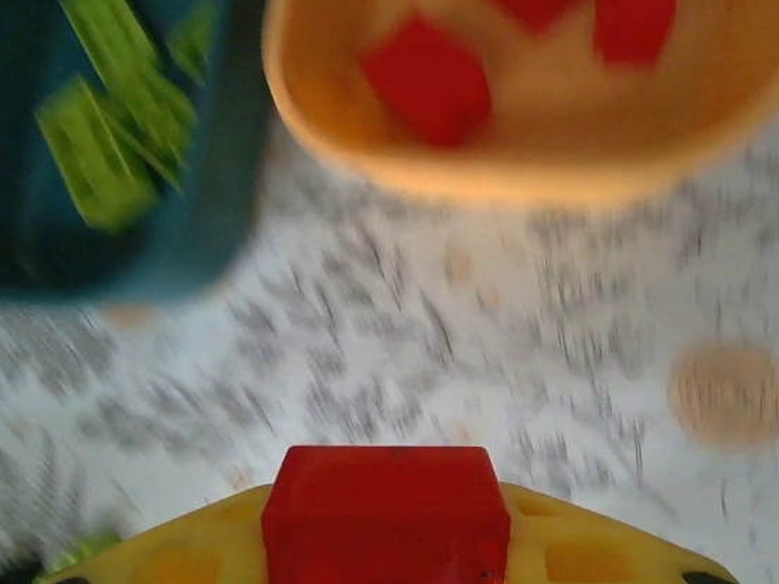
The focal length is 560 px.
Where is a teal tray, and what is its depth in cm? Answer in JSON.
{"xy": [6, 234], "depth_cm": 28.2}
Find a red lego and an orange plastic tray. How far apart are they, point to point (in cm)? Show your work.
Red lego: at (387, 539), depth ≈ 6.5 cm
Orange plastic tray: at (585, 133), depth ≈ 21.5 cm
Difference across the image ≈ 12.4 cm
Depth difference = 21.5 - 6.5 = 15.0 cm
Total distance = sqrt(difference across the image^2 + depth difference^2) = sqrt(12.4^2 + 15.0^2) = 19.5 cm
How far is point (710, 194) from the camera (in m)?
0.202
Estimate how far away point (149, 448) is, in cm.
25.4
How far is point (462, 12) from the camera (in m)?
0.238
